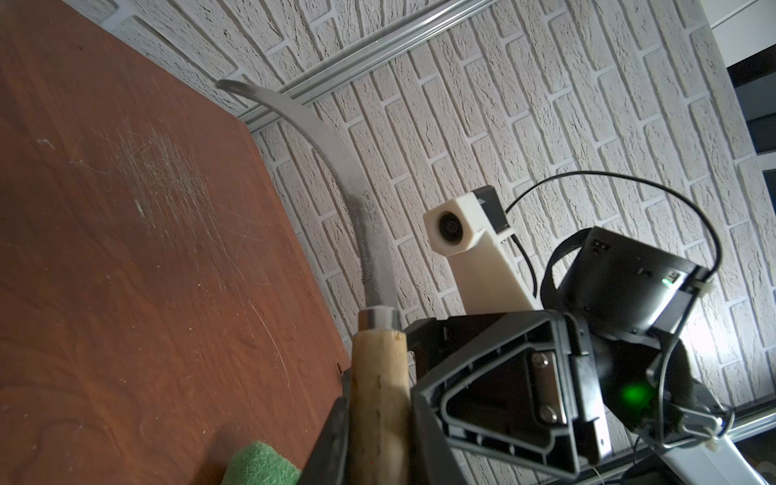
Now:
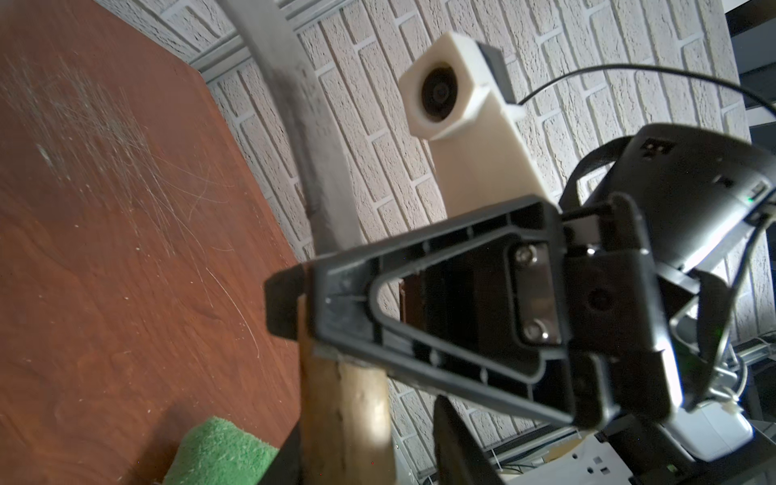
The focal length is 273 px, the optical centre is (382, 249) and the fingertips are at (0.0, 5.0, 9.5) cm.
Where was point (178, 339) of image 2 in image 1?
[227, 367]
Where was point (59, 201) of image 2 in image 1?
[147, 246]
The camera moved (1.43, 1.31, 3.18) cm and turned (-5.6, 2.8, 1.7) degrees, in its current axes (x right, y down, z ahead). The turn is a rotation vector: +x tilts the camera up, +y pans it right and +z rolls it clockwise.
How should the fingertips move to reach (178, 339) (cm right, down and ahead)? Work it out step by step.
Same point in image 1: (227, 367)
Lens distortion: small
Corrected for the turn = (227, 367) rotated by (5.6, -2.8, -1.7) degrees = (218, 344)
Disparity in x = 218 - 178 = 40 px
Pixels from centre = 218 - 382 = -164 px
Depth = (focal length × move right - pixels from centre × move ahead) / disparity = (273 × 1.43 - (-164) × 3.18) / 40 = (390.39 - (-521.52)) / 40 = 911.91 / 40 = 22.8 cm
Right of the camera ≈ -17.0 cm
Down from the camera ≈ 7.0 cm
Offset = (right, down, depth) - fingertips = (-17.0, 7.0, 22.8) - (0.0, 5.0, 9.5) = (-17.0, 2.0, 13.3) cm
Between the fingers? no
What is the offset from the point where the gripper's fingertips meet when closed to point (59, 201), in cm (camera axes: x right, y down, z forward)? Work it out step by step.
Same point in image 1: (147, 246)
Lens distortion: small
Corrected for the turn = (147, 246) rotated by (5.6, -2.8, -1.7) degrees = (121, 226)
Disparity in x = 121 - 59 = 62 px
Pixels from centre = 121 - 382 = -261 px
Depth = (focal length × move right - pixels from centre × move ahead) / disparity = (273 × 1.43 - (-261) × 3.18) / 62 = (390.39 - (-829.98)) / 62 = 1220.37 / 62 = 19.7 cm
Right of the camera ≈ -23.4 cm
Down from the camera ≈ -3.3 cm
Offset = (right, down, depth) - fingertips = (-23.4, -3.3, 19.7) - (0.0, 5.0, 9.5) = (-23.4, -8.3, 10.2) cm
Between the fingers? no
